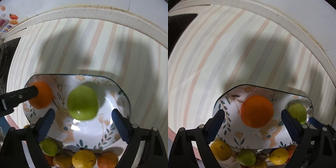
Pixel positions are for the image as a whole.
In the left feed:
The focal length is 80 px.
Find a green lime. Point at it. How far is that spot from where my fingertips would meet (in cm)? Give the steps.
Where the fingertips would meet: at (83, 110), depth ≈ 12.9 cm
Green lime: at (82, 102), depth ≈ 11.7 cm
Ahead = object depth - fingertip depth = 11.7 - 12.9 = -1.2 cm
Right of the fingertips ≈ -0.1 cm
Down from the fingertips ≈ -1.5 cm
Straight-line distance = sqrt(ahead^2 + right^2 + down^2) = sqrt((-1.2)^2 + (-0.1)^2 + (-1.5)^2) = 1.9 cm
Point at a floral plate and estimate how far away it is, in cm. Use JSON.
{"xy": [109, 129], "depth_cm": 14.9}
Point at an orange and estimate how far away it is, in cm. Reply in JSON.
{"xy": [43, 96], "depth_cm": 14.8}
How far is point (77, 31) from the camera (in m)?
0.175
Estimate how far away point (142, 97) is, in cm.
14.2
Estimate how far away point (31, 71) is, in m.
0.214
